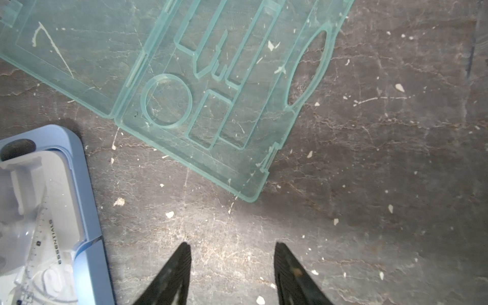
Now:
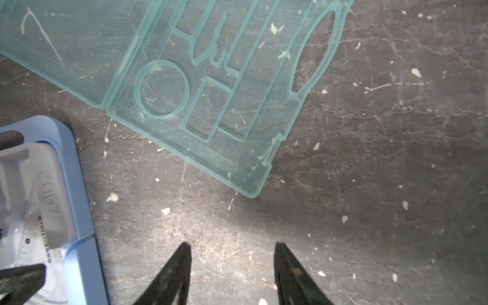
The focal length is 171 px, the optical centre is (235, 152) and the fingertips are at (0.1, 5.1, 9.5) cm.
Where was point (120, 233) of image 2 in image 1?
[127, 235]
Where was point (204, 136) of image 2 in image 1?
[206, 144]
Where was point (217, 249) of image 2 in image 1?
[218, 250]
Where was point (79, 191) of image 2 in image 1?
[87, 196]
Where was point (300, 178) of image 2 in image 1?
[295, 184]
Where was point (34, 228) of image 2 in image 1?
[45, 231]
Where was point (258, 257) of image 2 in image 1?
[256, 258]
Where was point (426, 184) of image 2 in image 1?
[409, 189]
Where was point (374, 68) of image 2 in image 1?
[362, 83]
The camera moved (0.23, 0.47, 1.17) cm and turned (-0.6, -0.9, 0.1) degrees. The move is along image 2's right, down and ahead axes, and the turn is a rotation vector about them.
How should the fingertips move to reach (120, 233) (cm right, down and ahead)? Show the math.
In image 1: (127, 235)
Lens distortion: small
Corrected for the turn = (127, 235) rotated by (0.6, 0.9, -0.1) degrees = (131, 232)
Shift in x = 131 - 120 = 11 px
Pixels from centre = 131 - 235 = -104 px
Depth = (focal length * move right - pixels from centre * move ahead) / shift = (171 * 0.23 - (-104) * 1.17) / 11 = (39.33 - (-121.68)) / 11 = 161.01 / 11 = 14.6 cm
Right of the camera: about -9.7 cm
Down from the camera: about 6.4 cm
Offset = (right, down, depth) - fingertips = (-9.7, 6.4, 14.6) - (0.1, 5.1, 9.5) = (-9.8, 1.3, 5.1) cm
Between the fingers? no
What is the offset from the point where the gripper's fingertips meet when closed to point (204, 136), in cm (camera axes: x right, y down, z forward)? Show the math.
In image 1: (206, 144)
Lens distortion: small
Corrected for the turn = (206, 144) rotated by (0.6, 0.9, -0.1) degrees = (209, 142)
Shift in y = 142 - 136 = 6 px, too small to triangulate
Depth by eye: about 15.4 cm
Right of the camera = (x - centre x) * depth / focal length = (204 - 235) * 15.4 / 171 = -2.8 cm
Down from the camera = (y - centre y) * depth / focal length = (136 - 152) * 15.4 / 171 = -1.4 cm
Offset = (right, down, depth) - fingertips = (-2.8, -1.4, 15.4) - (0.1, 5.1, 9.5) = (-2.9, -6.5, 5.9) cm
Between the fingers? no
